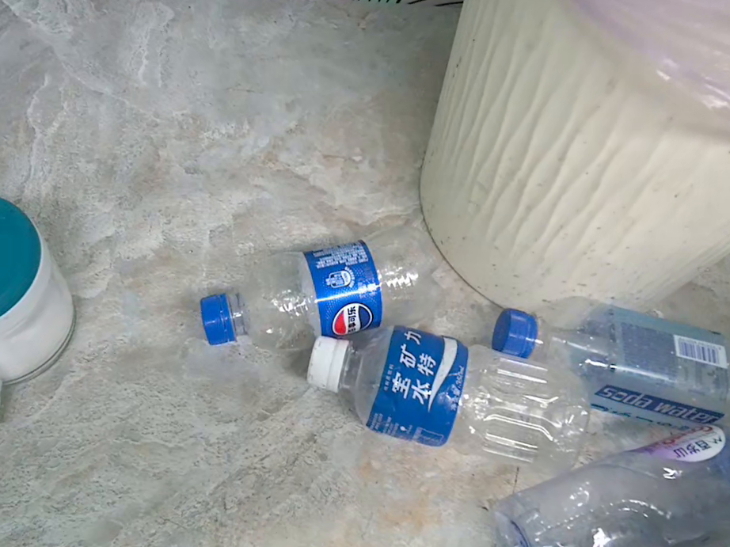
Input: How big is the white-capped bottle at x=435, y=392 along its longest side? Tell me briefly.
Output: It's about 6.3 inches long.
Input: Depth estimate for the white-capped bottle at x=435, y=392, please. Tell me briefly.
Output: It's roughly 11.8 inches from the lens.
